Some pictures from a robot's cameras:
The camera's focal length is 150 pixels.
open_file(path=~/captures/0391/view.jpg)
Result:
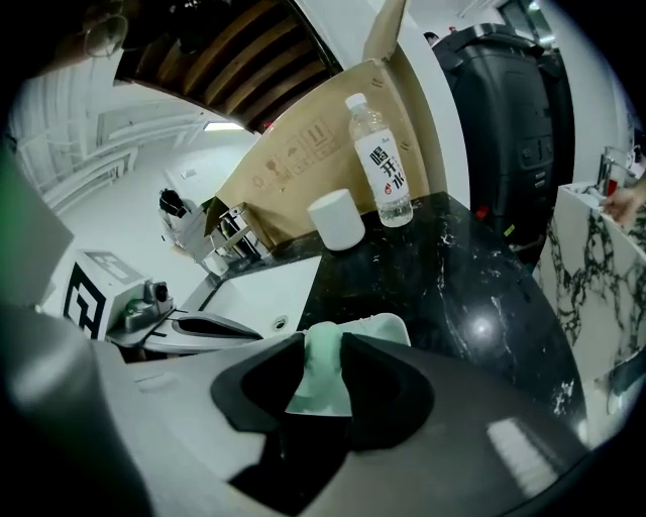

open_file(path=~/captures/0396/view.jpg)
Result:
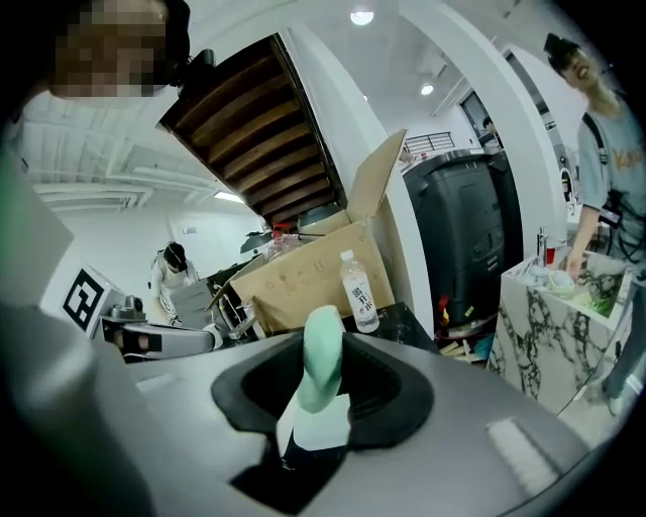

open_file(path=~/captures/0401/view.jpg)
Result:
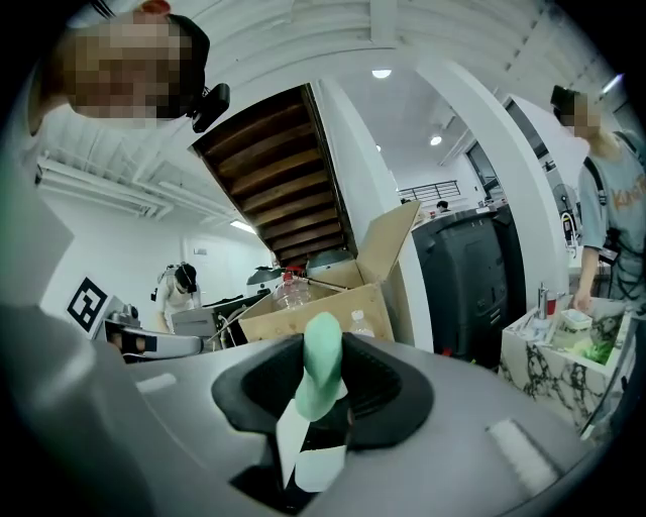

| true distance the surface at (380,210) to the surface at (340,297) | 525 mm. |
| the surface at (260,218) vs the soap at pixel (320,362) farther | The surface at (260,218). |
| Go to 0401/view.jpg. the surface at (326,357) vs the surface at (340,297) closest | The surface at (326,357). |
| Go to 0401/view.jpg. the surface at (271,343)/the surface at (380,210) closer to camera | The surface at (271,343). |
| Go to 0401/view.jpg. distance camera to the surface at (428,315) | 591 mm. |
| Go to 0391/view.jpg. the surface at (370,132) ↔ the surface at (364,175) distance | 111 mm. |
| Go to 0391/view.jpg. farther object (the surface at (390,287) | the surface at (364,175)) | The surface at (364,175). |
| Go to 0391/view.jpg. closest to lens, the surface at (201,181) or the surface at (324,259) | The surface at (324,259). |
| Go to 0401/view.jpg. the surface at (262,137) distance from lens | 1301 mm. |
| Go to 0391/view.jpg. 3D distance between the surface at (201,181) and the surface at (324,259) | 3166 mm. |
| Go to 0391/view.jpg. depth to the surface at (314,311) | 206 mm. |
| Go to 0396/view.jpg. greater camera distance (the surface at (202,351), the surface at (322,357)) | The surface at (202,351). |
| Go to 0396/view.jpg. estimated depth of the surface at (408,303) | 722 mm. |
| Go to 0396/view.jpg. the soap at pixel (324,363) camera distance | 94 mm. |
